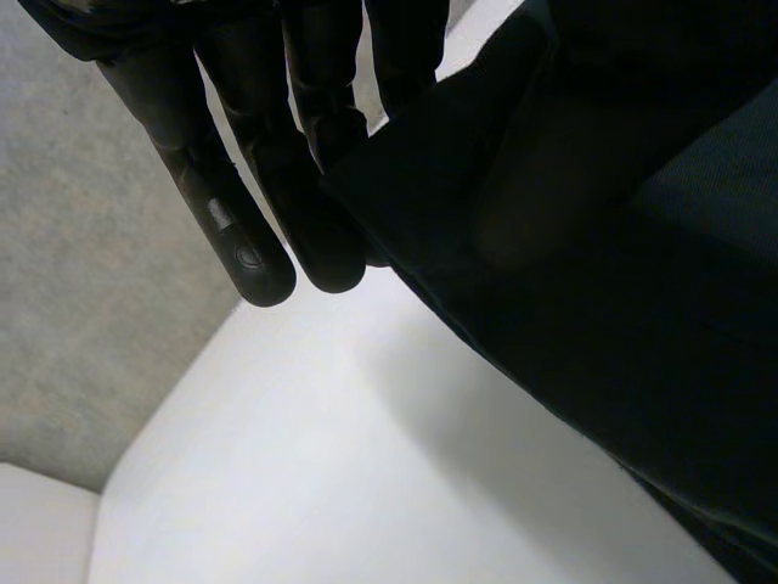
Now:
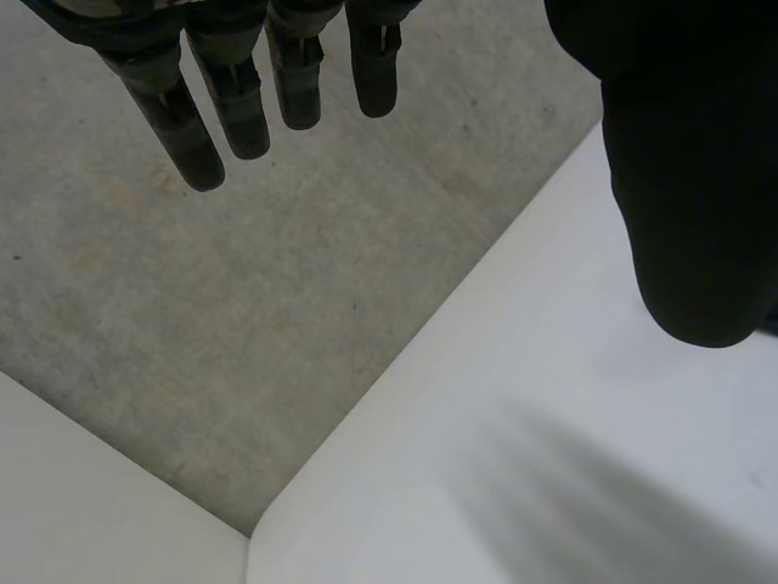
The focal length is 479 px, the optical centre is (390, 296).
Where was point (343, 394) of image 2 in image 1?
[201, 318]
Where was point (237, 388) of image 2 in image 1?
[55, 322]
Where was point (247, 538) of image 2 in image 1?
[97, 494]
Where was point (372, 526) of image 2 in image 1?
[228, 481]
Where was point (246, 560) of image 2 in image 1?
[95, 522]
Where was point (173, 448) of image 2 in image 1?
out of view
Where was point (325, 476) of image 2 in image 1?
[182, 417]
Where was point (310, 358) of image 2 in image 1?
[152, 277]
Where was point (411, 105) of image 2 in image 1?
out of view
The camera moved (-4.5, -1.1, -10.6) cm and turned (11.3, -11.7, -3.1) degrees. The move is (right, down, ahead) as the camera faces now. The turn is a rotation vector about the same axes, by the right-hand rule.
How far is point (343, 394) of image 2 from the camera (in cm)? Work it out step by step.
Match in image 1: (201, 318)
Lens distortion: small
With the camera's turn undone = (201, 318) rotated by (-11.3, 11.7, 3.1) degrees = (300, 403)
Disparity in x = 300 - 343 = -43 px
Pixels from centre = 300 - 390 = -90 px
Depth = (focal length × move right - pixels from centre × move ahead) / disparity = (479 × (-4.5) - (-90) × (-10.6)) / (-43) = (-2155.5 - 954) / (-43) = -3109.5 / (-43) = 72.3 cm
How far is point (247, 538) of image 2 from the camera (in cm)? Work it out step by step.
Match in image 1: (97, 494)
Lens distortion: small
With the camera's turn undone = (97, 494) rotated by (-11.3, 11.7, 3.1) degrees = (185, 574)
Disparity in x = 185 - 247 = -62 px
Pixels from centre = 185 - 390 = -205 px
Depth = (focal length × move right - pixels from centre × move ahead) / disparity = (479 × (-4.5) - (-205) × (-10.6)) / (-62) = (-2155.5 - 2173) / (-62) = -4328.5 / (-62) = 69.8 cm
